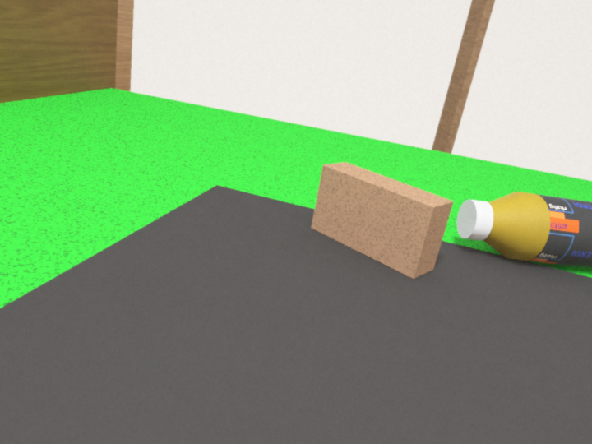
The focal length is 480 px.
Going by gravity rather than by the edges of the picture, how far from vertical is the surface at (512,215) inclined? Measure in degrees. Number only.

33

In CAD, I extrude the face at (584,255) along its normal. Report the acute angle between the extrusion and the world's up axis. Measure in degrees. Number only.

71

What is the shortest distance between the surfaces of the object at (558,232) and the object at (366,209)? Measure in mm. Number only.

45

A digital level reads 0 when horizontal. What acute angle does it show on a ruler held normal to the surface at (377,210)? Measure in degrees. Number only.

0

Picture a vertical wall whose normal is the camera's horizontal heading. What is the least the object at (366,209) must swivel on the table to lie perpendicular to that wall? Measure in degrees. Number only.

50

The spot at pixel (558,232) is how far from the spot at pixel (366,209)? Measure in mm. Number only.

145

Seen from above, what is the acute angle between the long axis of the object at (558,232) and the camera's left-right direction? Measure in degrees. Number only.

5

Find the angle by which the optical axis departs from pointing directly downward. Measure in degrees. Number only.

69

